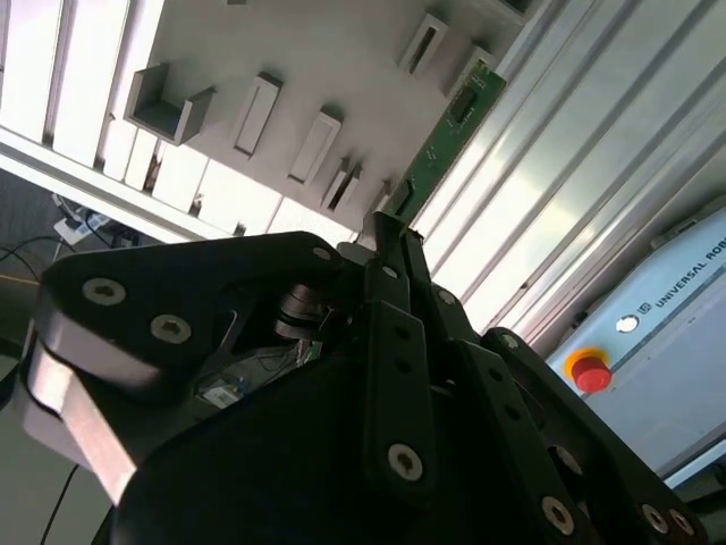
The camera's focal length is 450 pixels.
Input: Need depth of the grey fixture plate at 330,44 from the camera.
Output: 0.29 metres from the camera.
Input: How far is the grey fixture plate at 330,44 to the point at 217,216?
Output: Straight line: 0.16 metres.
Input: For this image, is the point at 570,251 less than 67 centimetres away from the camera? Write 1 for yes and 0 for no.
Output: 1
